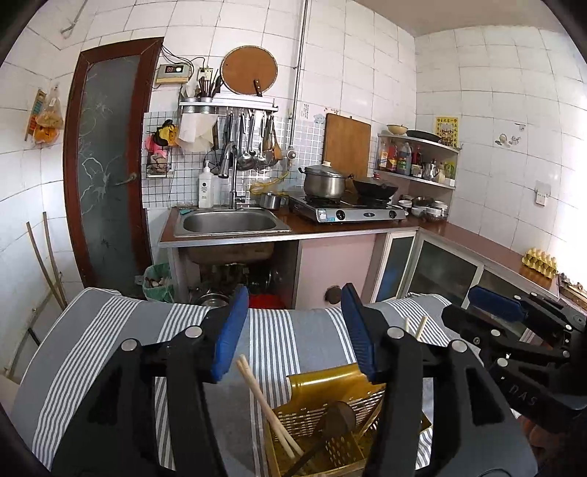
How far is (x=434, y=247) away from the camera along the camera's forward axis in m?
1.301

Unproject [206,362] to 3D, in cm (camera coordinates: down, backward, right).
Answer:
(4.2, -6.2, -2.9)

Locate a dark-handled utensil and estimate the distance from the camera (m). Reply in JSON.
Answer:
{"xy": [330, 428], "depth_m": 0.165}

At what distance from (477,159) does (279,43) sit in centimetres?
176.0

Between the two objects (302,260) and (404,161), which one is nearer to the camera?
(302,260)

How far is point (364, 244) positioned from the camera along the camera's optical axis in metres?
1.299

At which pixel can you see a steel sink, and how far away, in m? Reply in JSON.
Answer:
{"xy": [229, 222], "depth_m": 1.115}

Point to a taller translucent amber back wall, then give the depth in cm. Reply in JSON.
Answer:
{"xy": [330, 385], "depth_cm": 16.4}

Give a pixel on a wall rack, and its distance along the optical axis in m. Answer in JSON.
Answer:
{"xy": [238, 102], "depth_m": 1.153}

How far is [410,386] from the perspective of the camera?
0.046 m

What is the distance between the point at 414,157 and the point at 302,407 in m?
1.989

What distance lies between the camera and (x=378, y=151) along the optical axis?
1.755 metres

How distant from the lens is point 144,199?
3.868 ft

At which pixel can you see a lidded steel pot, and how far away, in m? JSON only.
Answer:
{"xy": [325, 180], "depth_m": 1.201}

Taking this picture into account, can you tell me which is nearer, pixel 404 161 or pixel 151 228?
pixel 151 228

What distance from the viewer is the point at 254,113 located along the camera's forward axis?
1.241 metres

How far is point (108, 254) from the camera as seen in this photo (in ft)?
3.854

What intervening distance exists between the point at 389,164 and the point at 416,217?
50.0 centimetres

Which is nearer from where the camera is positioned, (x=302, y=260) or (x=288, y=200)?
(x=302, y=260)

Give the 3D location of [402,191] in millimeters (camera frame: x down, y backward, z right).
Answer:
(-420, -2023, 1073)

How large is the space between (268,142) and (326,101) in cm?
56.8

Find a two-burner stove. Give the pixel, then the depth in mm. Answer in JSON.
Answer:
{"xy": [349, 211], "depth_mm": 1196}

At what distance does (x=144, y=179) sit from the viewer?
114.2 centimetres
